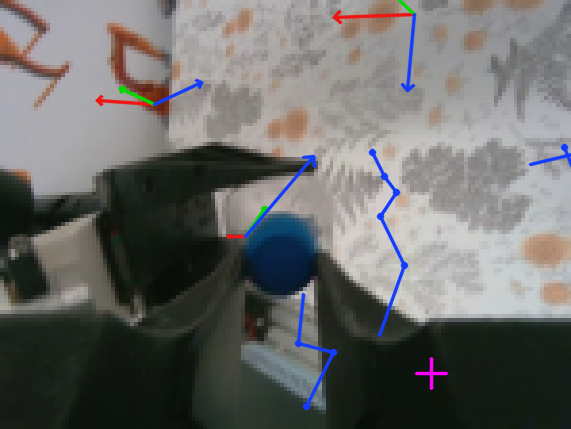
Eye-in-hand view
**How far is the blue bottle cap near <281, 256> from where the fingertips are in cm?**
approx. 1.5 centimeters

